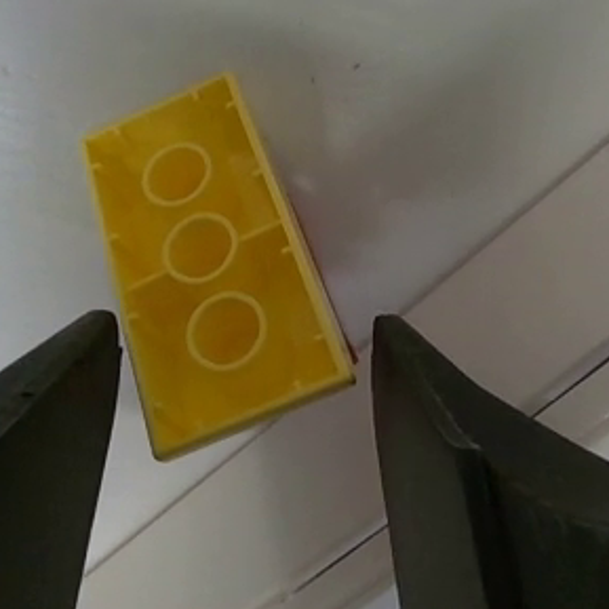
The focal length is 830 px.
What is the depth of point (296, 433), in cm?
18.9
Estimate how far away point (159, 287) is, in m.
0.125
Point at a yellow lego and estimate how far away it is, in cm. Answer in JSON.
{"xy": [234, 336], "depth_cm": 11.9}
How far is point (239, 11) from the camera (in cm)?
14.8
